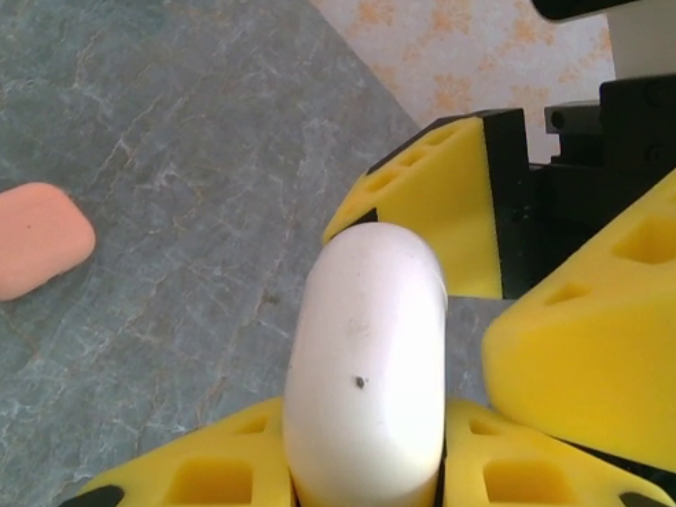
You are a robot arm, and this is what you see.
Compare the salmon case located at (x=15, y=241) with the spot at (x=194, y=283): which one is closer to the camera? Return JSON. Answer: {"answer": "salmon case located at (x=15, y=241)"}
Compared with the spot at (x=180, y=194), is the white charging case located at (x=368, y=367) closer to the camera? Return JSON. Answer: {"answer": true}
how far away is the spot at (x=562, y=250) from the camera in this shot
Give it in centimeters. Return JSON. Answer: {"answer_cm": 16.8}
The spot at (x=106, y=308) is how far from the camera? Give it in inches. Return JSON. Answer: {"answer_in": 10.7}
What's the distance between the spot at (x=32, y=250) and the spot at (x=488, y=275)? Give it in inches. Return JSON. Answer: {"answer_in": 7.7}
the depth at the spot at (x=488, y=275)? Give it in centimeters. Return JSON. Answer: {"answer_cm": 16.5}
